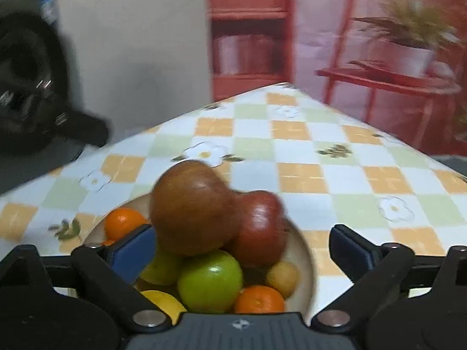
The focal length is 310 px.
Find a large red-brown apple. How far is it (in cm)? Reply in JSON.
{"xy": [260, 241], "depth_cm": 21.3}
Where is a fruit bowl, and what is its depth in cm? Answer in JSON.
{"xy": [297, 250], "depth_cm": 23.9}
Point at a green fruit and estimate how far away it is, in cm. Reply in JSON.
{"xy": [211, 278], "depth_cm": 18.3}
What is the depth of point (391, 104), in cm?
79.9
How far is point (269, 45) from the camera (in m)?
0.730
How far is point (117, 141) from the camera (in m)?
1.292
